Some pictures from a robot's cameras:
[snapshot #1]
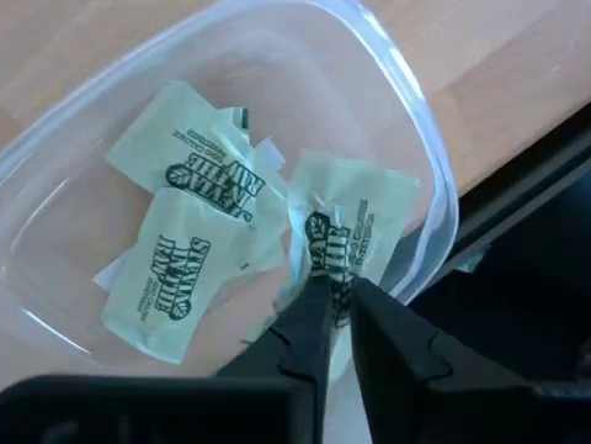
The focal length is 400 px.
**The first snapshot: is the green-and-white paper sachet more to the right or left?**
Left

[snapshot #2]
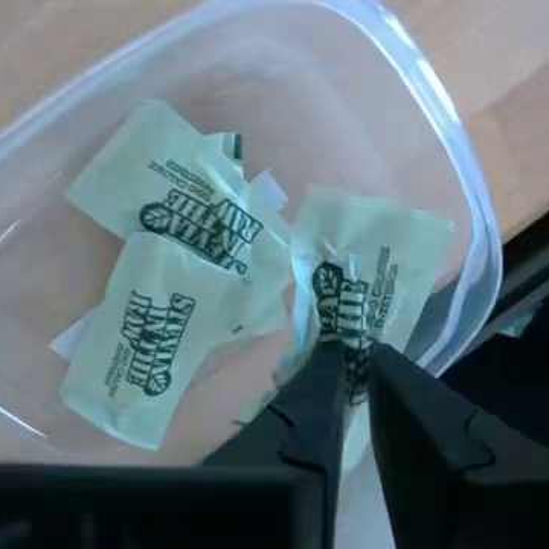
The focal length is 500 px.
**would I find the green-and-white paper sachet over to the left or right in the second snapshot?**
Left

